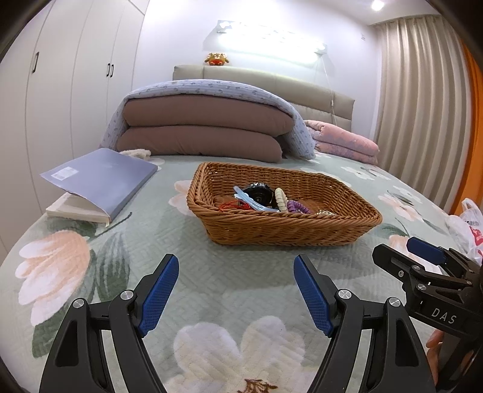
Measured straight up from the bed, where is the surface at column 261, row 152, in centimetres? 3 cm
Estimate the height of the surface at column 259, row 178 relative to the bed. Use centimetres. 4 cm
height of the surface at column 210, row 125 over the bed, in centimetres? 11 cm
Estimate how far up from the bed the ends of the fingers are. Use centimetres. 7 cm
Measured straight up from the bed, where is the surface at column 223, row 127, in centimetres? 10 cm
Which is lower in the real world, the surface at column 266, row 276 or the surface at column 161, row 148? the surface at column 266, row 276
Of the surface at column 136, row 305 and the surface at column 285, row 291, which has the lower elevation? the surface at column 285, row 291
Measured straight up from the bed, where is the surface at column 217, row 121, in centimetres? 12 cm
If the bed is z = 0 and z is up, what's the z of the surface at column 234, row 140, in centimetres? 6 cm
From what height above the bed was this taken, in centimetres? 16 cm
